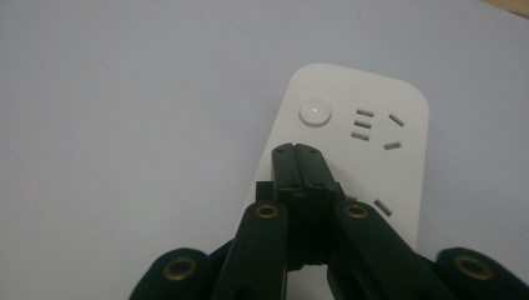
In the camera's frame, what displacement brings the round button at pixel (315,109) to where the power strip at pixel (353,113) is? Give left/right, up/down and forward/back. Right by 0.7 inches, down by 0.1 inches, back by 0.0 inches
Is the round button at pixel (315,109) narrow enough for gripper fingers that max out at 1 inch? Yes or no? Yes
